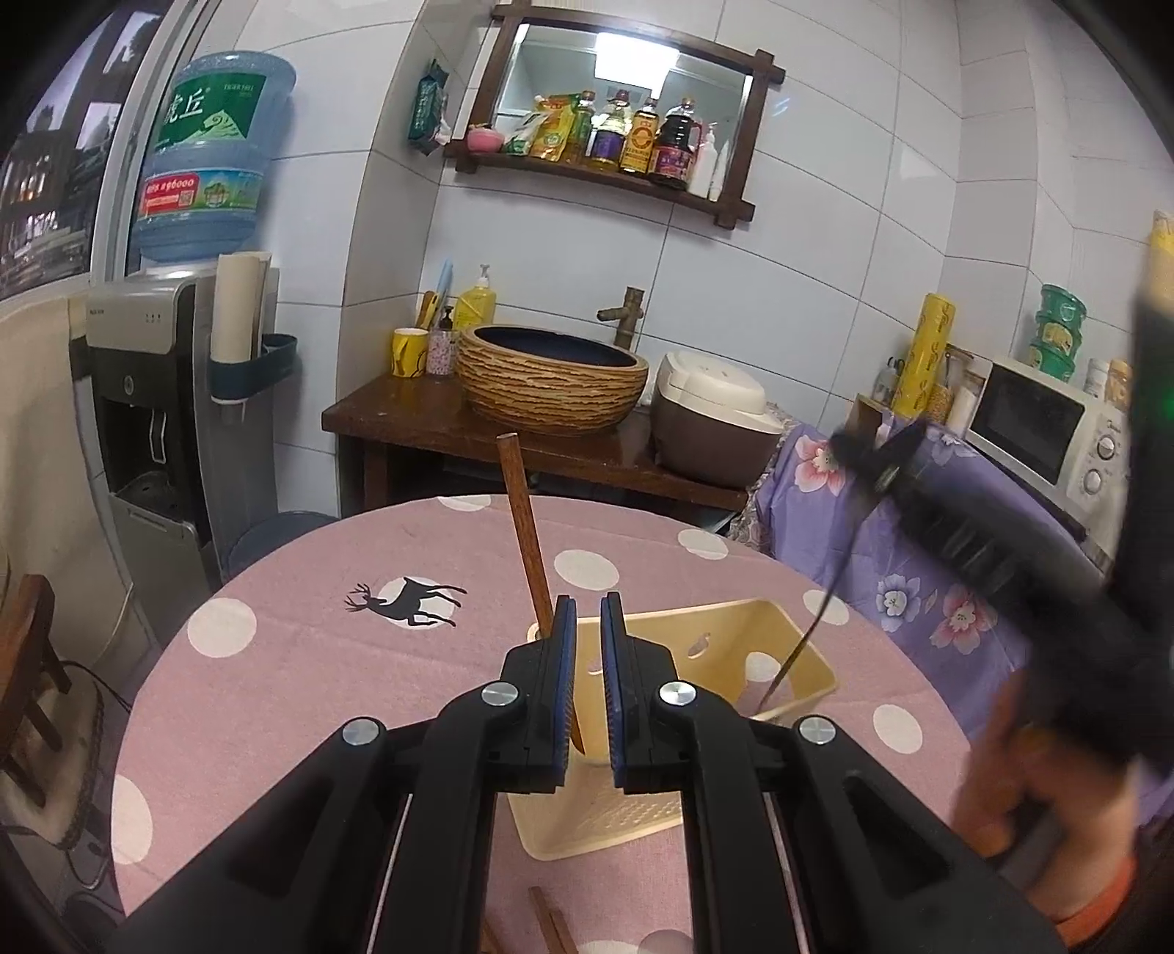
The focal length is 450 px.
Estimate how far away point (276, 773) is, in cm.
19.5
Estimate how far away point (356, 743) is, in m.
0.062
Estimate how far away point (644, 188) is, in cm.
87.4
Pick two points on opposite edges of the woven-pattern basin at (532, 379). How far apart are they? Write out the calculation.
True span ≈ 34.1 cm
Edges: (457, 363), (636, 401)
Span in pixels = √((636 − 457)² + (401 − 363)²) = 183 px
